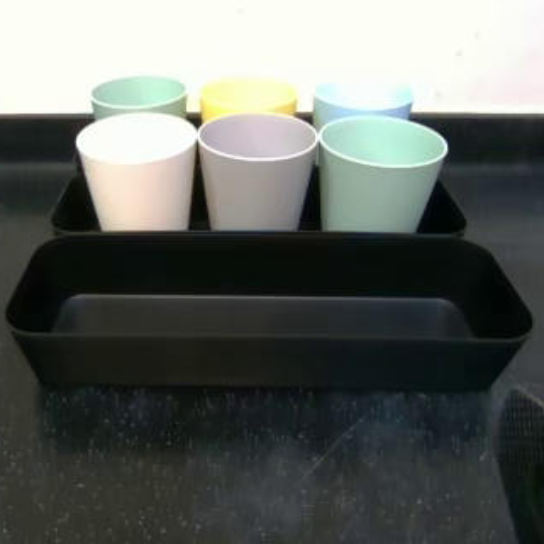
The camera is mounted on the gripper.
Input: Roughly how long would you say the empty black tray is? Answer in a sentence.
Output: The estimated length of the empty black tray is 26.5 centimeters.
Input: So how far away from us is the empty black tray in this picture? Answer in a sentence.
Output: The range from the camera to the empty black tray is 32.7 centimeters.
